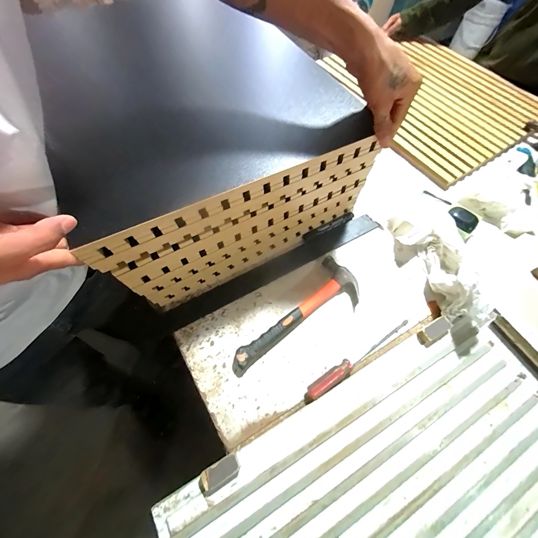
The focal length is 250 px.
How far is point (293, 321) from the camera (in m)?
0.439
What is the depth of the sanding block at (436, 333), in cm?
43.8
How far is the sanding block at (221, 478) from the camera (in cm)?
34.1
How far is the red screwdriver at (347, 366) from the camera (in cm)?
43.0
